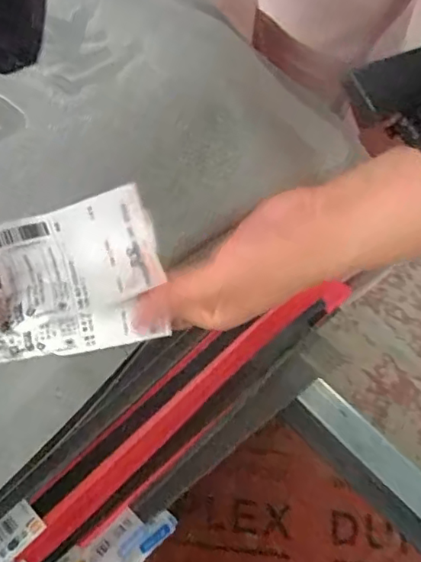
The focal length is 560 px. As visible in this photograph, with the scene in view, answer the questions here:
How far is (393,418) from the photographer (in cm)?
91.6

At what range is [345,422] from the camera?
0.63m

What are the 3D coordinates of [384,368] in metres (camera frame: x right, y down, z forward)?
(0.283, 0.150, 0.970)

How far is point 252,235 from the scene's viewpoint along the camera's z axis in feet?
1.02

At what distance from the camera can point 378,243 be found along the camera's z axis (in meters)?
0.29

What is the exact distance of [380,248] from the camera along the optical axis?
0.952ft

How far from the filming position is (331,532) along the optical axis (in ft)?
1.91

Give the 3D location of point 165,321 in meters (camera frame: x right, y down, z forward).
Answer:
(-0.026, 0.023, 0.310)

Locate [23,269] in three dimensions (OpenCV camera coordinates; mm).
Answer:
(-107, -5, 312)

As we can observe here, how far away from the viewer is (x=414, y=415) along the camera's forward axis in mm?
923

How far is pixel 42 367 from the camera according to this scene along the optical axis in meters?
0.34

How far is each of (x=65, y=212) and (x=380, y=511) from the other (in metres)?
0.48

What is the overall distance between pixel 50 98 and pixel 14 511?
32.9cm

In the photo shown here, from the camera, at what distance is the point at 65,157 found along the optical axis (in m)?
0.44
